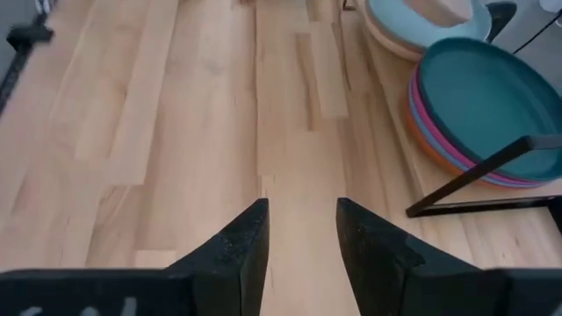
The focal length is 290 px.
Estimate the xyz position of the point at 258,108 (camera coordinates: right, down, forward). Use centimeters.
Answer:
(-3.1, -7.4, 40.7)

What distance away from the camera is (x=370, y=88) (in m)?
0.442

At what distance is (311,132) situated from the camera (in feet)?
1.298

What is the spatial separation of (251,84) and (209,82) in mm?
62

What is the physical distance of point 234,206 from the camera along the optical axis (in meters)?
0.339

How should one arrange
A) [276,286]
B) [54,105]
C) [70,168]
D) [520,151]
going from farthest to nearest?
[54,105], [70,168], [276,286], [520,151]

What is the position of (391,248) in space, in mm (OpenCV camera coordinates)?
(26, 21, 66)

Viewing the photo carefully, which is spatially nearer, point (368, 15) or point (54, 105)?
point (54, 105)

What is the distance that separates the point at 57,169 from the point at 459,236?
496 mm

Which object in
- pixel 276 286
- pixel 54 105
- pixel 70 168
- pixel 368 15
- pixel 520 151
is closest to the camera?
pixel 520 151

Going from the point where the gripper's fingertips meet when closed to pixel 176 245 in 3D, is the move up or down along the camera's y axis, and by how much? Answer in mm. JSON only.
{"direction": "down", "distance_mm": 76}

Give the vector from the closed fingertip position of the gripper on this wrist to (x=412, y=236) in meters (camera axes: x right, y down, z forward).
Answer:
(0.024, 0.001, -0.036)

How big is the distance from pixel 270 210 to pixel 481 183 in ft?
0.812

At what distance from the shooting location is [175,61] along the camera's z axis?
434 millimetres

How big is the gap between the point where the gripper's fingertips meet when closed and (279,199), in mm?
241

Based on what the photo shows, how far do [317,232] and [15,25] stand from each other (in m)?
0.534

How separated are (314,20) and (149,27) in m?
0.279

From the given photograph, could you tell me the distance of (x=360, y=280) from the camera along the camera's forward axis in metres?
0.083

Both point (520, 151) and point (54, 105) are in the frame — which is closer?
point (520, 151)

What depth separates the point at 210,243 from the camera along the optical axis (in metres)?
0.069

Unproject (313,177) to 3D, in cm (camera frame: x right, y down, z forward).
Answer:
(4.3, 2.3, 36.5)

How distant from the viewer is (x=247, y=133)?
0.386 metres

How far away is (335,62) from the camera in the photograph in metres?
0.461

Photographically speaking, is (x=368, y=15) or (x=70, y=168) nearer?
(x=70, y=168)

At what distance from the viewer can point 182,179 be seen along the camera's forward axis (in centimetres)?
34.8

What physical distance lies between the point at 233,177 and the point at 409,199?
226 millimetres

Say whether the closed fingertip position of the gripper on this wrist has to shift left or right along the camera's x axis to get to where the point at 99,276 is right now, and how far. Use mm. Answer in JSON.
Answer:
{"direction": "left", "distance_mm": 32}
